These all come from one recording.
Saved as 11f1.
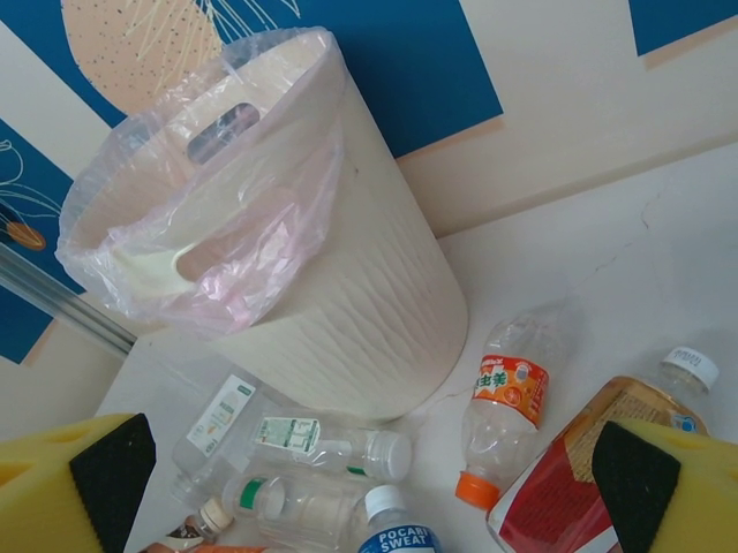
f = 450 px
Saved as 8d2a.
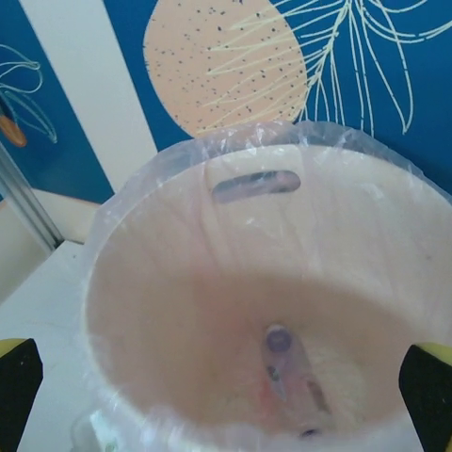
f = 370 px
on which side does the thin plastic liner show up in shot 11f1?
left
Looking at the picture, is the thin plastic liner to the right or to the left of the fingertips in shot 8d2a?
right
